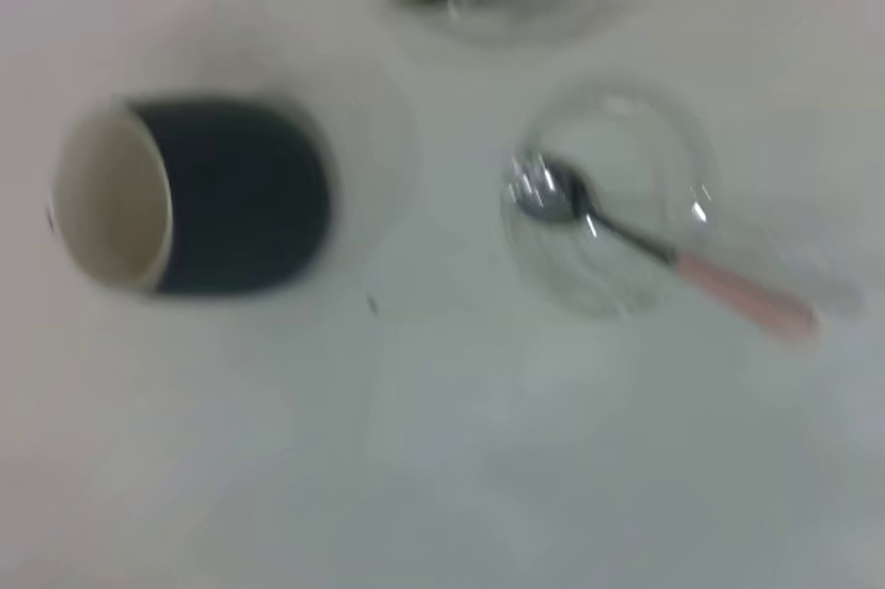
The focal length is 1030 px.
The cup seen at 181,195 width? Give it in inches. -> The cup seen at 181,195 is roughly 3.2 in across.
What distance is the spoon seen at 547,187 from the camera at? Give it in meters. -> The distance between the lens and the spoon seen at 547,187 is 0.414 m.
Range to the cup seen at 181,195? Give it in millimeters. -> From where the picture was taken, the cup seen at 181,195 is about 401 mm away.
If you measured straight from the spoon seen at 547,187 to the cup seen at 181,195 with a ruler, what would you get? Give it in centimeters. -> The 3D distance between the spoon seen at 547,187 and the cup seen at 181,195 comes to 14.2 cm.
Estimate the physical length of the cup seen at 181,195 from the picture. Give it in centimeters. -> The longest visible dimension of the cup seen at 181,195 is 11.7 cm.
